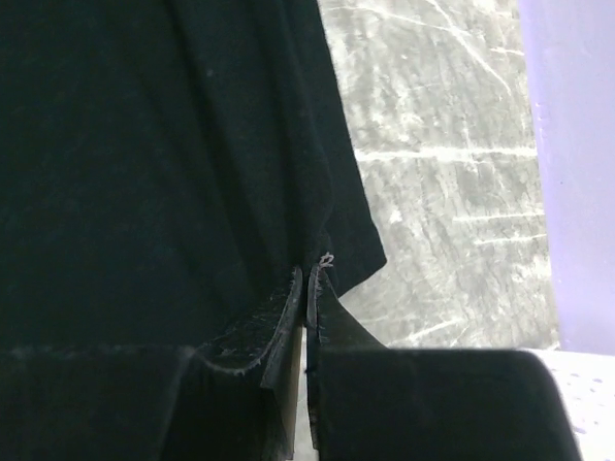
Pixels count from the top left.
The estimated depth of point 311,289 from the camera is 11.8 centimeters.
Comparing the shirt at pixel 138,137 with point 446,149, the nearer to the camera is the shirt at pixel 138,137.
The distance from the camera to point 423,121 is 23.6 centimeters.
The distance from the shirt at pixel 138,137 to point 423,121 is 15.6 centimeters.
